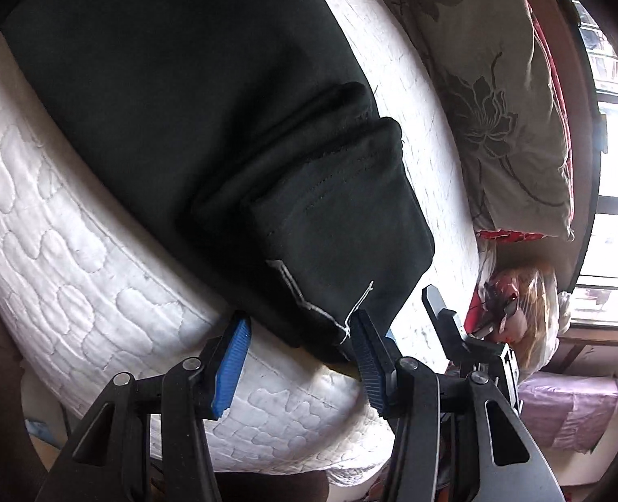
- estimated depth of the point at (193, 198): 9.1 centimeters
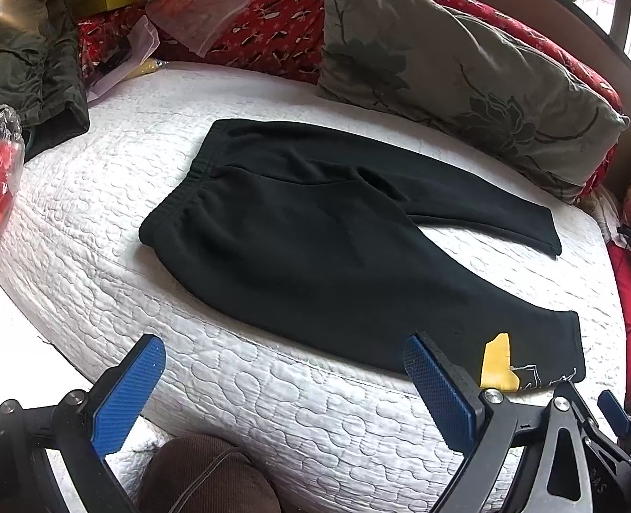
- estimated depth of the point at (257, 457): 19.6 centimeters
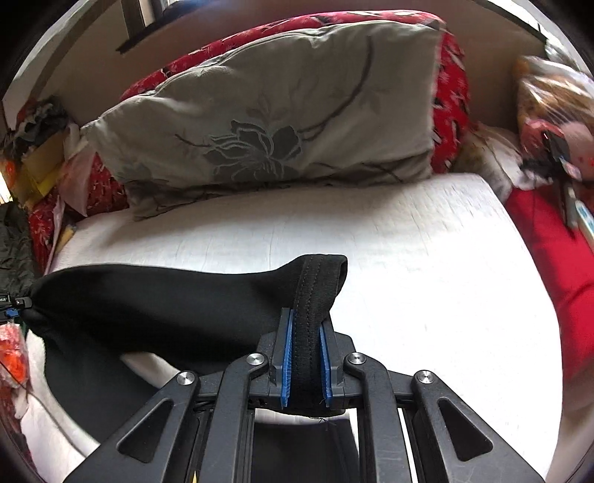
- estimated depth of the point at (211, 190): 38.4 centimeters
